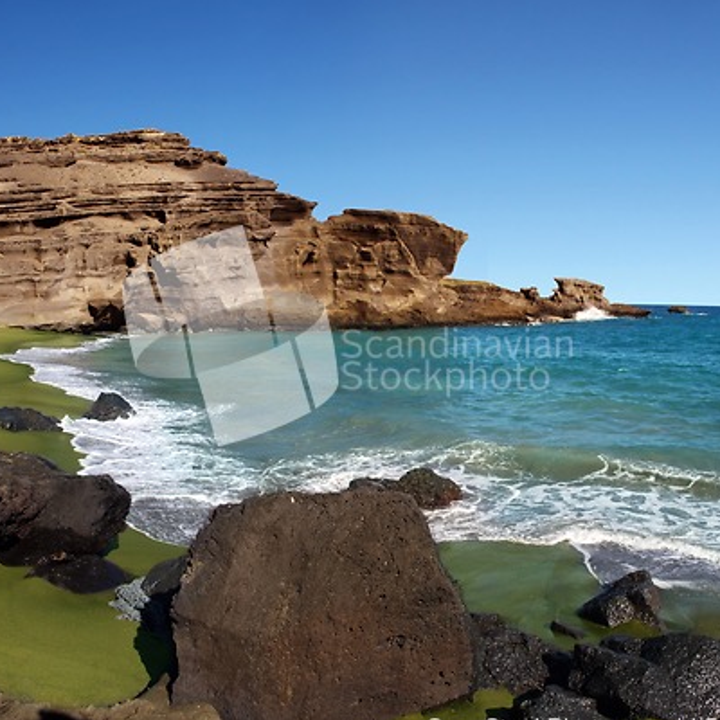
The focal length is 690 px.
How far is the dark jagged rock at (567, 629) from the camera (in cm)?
618.6
